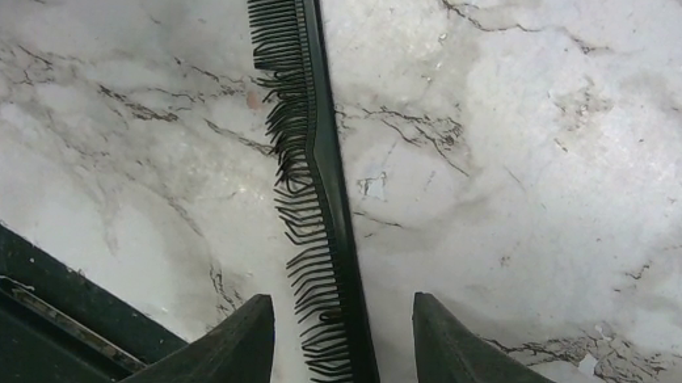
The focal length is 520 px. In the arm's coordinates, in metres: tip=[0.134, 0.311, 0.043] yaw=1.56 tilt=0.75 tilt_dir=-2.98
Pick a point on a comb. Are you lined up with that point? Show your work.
Comb: at (307, 158)
Where the gripper would land if it went straight down: (358, 283)
Gap right in the image ≈ -0.016 m
Gap up in the image ≈ 0.043 m
Image right, in the arm's axes = (cos(yaw), sin(yaw)) = (cos(1.56), sin(1.56)) = (0.011, 1.000)
Image up, in the arm's axes = (-sin(yaw), cos(yaw)) = (-1.000, 0.011)
Move = gap right × image right + gap up × image up = -0.016 × (0.011, 1.000) + 0.043 × (-1.000, 0.011) = (-0.043, -0.016) m
Goal = tip + move = (0.134, 0.311) + (-0.043, -0.016) = (0.091, 0.295) m
Distance to move = √((-0.043)² + (-0.016)²) = 0.046 m
Lined up (within 0.02 m)? 0.046 ≥ 0.02, so no
